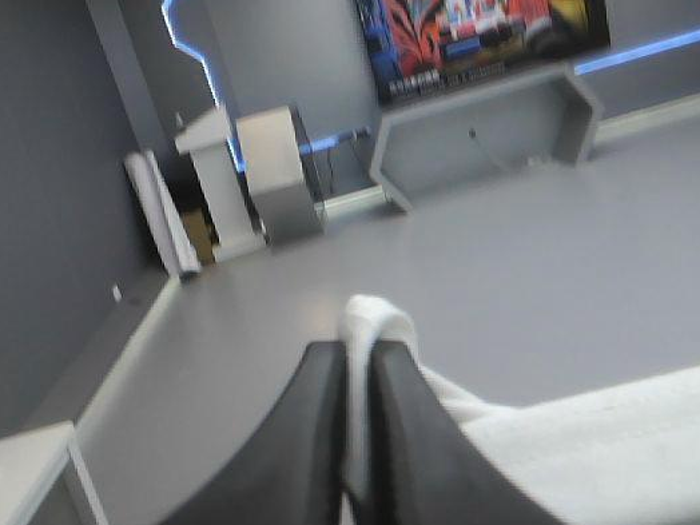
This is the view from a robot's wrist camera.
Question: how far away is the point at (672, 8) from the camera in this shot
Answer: That's 4.64 meters.

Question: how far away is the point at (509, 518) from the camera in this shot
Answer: That's 0.07 meters.

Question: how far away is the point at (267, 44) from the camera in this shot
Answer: That's 4.69 meters.

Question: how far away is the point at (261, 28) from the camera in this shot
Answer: That's 4.67 meters.

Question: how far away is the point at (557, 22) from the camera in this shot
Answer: That's 4.65 meters.

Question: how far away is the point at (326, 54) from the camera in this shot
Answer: That's 4.70 meters.

